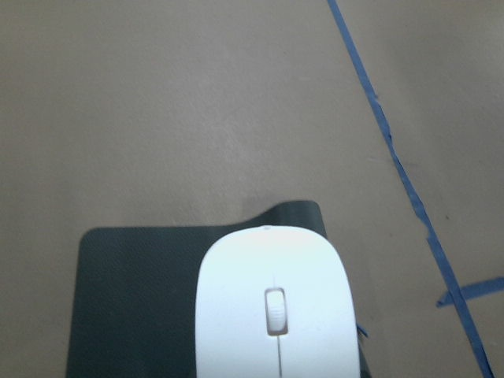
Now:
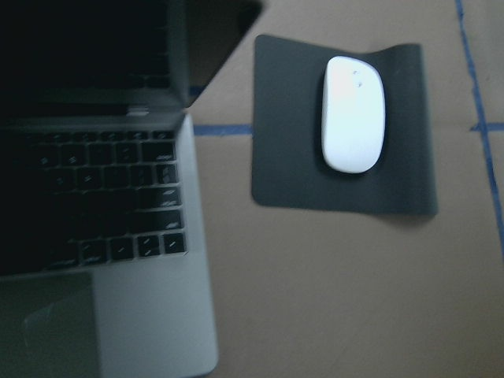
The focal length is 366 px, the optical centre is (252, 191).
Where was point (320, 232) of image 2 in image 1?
out of view
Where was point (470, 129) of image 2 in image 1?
[437, 303]
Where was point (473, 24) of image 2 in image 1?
[409, 148]
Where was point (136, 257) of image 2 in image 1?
out of view
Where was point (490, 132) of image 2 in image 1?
[469, 302]
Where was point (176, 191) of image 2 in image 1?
out of view
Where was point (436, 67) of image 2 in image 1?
[365, 219]
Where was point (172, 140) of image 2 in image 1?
out of view
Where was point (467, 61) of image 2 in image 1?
[410, 200]
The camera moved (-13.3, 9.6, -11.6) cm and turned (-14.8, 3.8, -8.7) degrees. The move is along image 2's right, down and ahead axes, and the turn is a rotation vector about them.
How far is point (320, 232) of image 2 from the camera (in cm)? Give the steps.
Match in image 1: out of view, so can't triangulate
Depth ≈ 33.1 cm
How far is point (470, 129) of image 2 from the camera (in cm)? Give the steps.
Match in image 1: (437, 303)
Lens distortion: small
With the camera's turn undone = (437, 303) rotated by (14.8, -3.8, 8.7) degrees = (389, 226)
Parallax in y = 226 − 129 = 97 px
Pixels from centre = 226 − 191 = 35 px
Depth = (focal length × move down − pixels from centre × move ahead) / parallax = (366 × 9.6 − 35 × (-11.6)) / 97 = (3513.6 − (-406)) / 97 = 3919.6 / 97 = 40.4 cm
